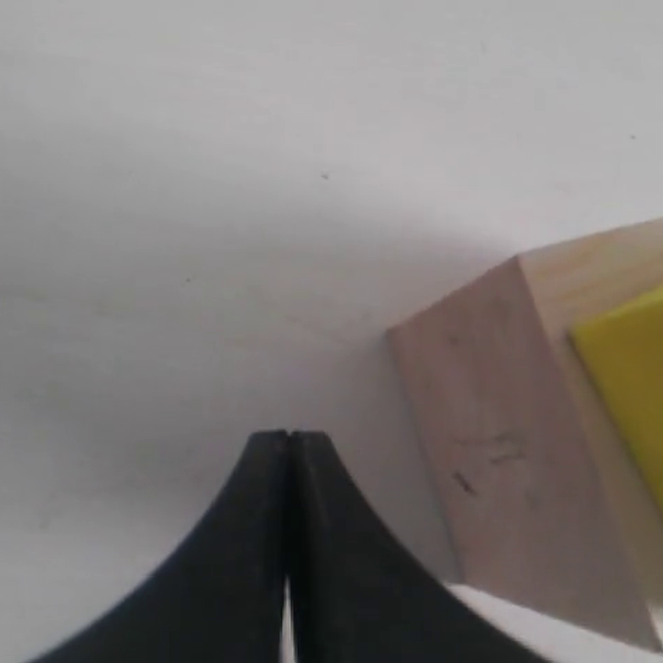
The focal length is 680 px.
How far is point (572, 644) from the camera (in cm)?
20.3
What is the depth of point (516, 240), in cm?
23.4
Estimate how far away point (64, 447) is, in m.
0.18
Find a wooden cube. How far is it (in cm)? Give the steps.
Pixel: (557, 526)
Edge pixels: (537, 609), (565, 243)
Size in the image = sqrt((565 - 537)**2 + (609 - 243)**2) = 367 px
Actual size ~ 8.6 cm
Distance from the camera = focal length * actual size / size in the image = 680 * 8.6 / 367 = 15.9 cm
